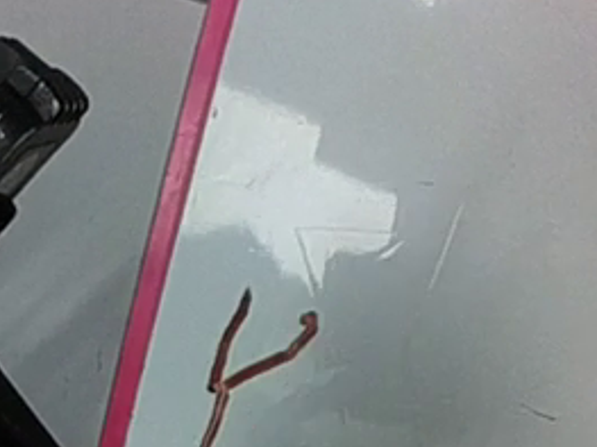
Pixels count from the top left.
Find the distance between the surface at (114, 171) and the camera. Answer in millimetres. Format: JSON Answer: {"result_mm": 458}
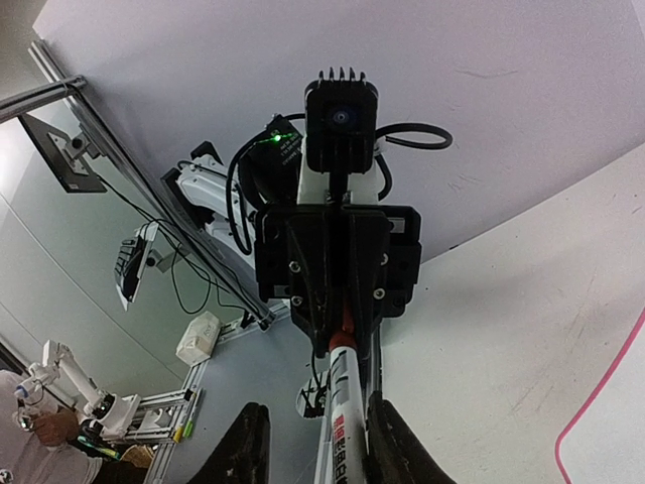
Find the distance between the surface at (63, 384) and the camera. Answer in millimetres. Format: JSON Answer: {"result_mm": 1766}
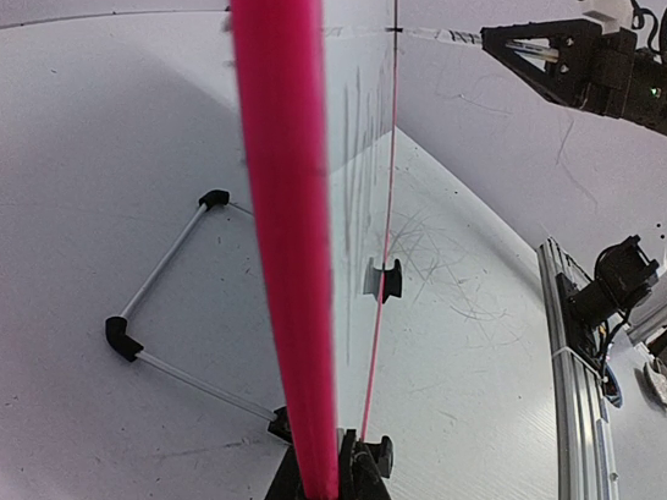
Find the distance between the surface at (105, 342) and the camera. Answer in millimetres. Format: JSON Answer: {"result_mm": 194}
